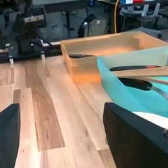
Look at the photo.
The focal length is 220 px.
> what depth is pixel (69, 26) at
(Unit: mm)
4211mm
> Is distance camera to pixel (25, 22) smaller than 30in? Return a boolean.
true
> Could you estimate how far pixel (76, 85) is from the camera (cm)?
53.8cm
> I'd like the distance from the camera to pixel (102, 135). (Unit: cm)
37.2cm
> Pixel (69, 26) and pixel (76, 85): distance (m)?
3.848m
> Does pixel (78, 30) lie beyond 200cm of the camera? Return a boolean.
true
